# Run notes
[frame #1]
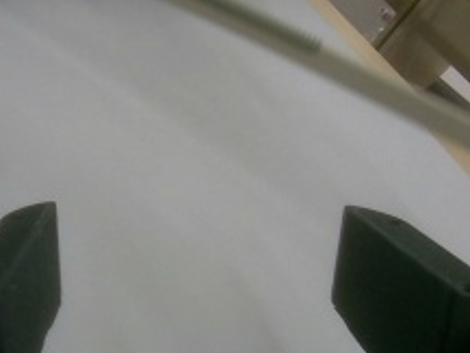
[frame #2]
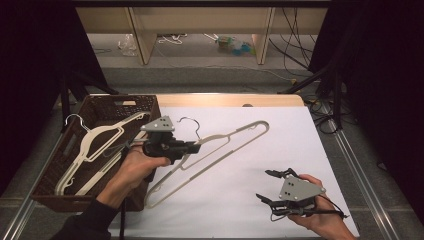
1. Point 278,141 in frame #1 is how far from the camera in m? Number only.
0.350
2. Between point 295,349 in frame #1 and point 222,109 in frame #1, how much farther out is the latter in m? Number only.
0.106
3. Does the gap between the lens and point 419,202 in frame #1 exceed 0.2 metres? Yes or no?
yes
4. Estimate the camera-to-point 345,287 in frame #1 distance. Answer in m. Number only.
0.101
